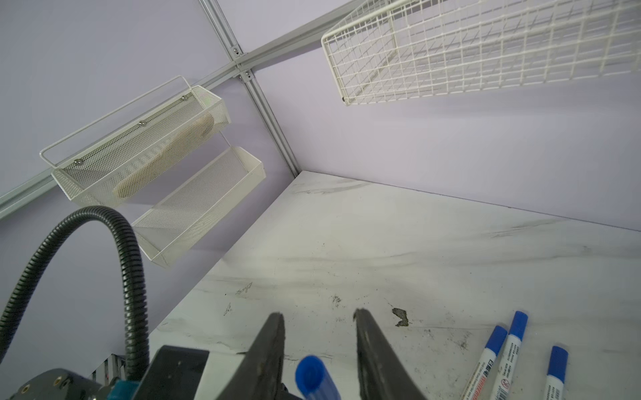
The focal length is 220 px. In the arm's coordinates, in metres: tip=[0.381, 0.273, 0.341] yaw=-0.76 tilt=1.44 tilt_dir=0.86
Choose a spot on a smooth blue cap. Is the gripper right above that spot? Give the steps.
Smooth blue cap: at (557, 365)
Going straight down, the gripper lands: below the picture
Offset right in the picture ≈ 0.183 m
Offset up in the picture ≈ 0.054 m
Picture right, in the arm's axes = (cos(yaw), sin(yaw)) = (cos(-0.76), sin(-0.76)) = (0.725, -0.689)
Picture up, in the arm's axes = (-sin(yaw), cos(yaw)) = (0.689, 0.725)
Move = offset right × picture right + offset up × picture up = 0.183 × (0.725, -0.689) + 0.054 × (0.689, 0.725) = (0.170, -0.087) m
Target = tip + move = (0.381, 0.273) + (0.170, -0.087) = (0.551, 0.186) m
Length of the move = √(0.170² + (-0.087)²) = 0.191 m
Lined up (within 0.02 m)? 0.191 ≥ 0.02, so no
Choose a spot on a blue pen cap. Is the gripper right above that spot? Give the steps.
Blue pen cap: at (497, 338)
Going straight down, the gripper lands: below the picture
Offset right in the picture ≈ 0.141 m
Offset up in the picture ≈ 0.090 m
Picture right, in the arm's axes = (cos(yaw), sin(yaw)) = (cos(-0.76), sin(-0.76)) = (0.725, -0.689)
Picture up, in the arm's axes = (-sin(yaw), cos(yaw)) = (0.689, 0.725)
Move = offset right × picture right + offset up × picture up = 0.141 × (0.725, -0.689) + 0.090 × (0.689, 0.725) = (0.164, -0.032) m
Target = tip + move = (0.381, 0.273) + (0.164, -0.032) = (0.545, 0.241) m
Length of the move = √(0.164² + (-0.032)²) = 0.167 m
Lined up (within 0.02 m)? 0.167 ≥ 0.02, so no
